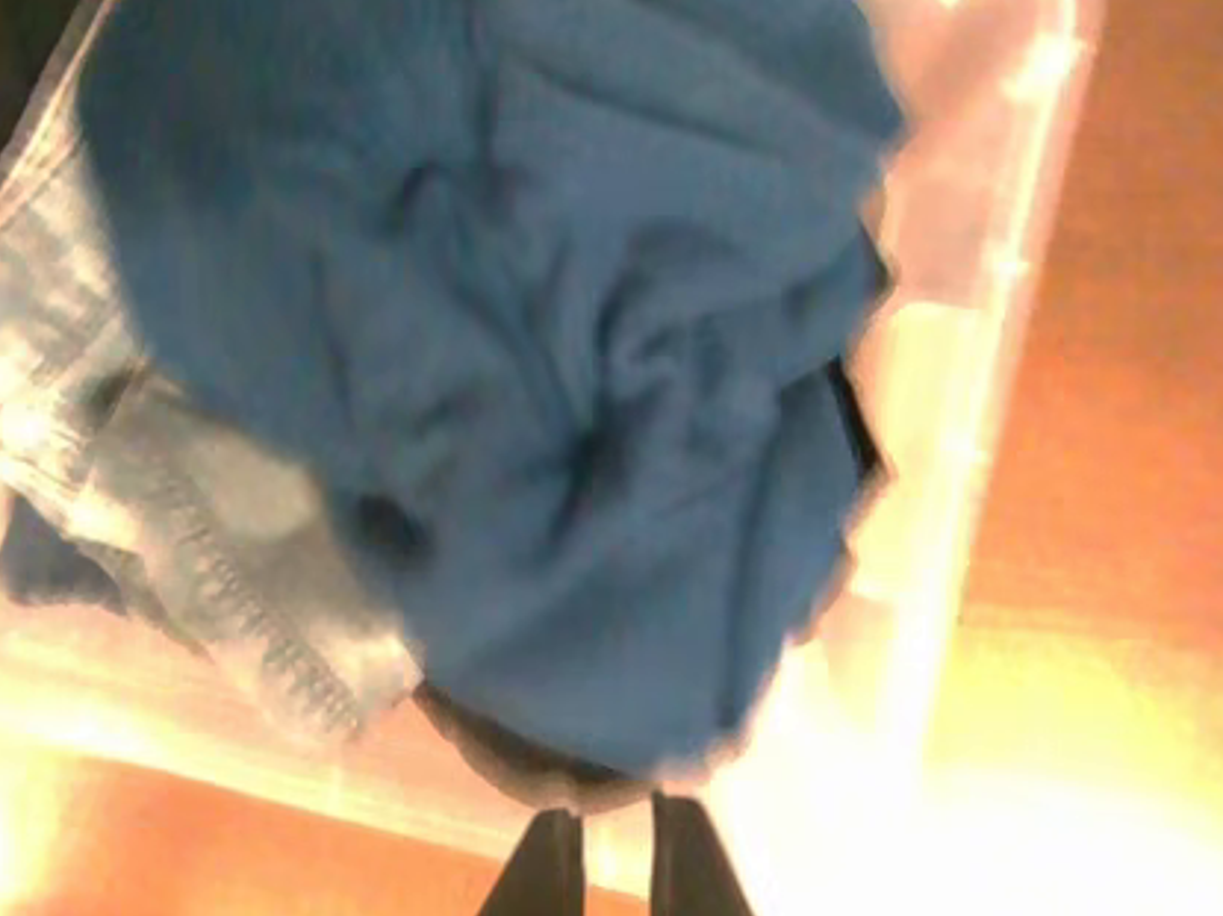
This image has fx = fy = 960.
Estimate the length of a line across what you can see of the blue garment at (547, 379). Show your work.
Actual size ≈ 20.2 cm
Edges: (178, 379), (841, 379)
Apparent size = 841 − 178 = 663 px
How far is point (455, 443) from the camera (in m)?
0.254
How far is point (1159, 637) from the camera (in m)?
0.381
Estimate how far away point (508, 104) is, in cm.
24.5
